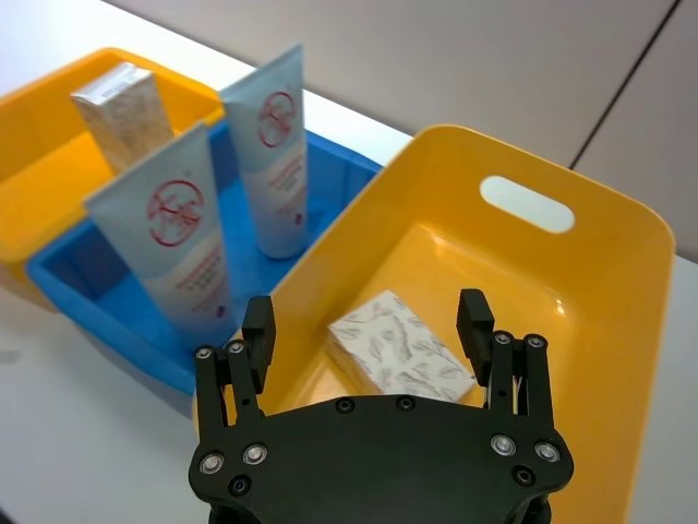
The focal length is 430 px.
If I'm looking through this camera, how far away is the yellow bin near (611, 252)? The depth is 30.3 centimetres.
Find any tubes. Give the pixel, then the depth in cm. (179, 235), 23.8 centimetres
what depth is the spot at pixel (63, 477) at Estimated at 28.4 centimetres.
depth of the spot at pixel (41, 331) Around 33.9 centimetres.
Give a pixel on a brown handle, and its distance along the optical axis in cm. I don't see a brown handle.
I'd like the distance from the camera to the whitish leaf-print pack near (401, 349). Depth: 31.3 centimetres.
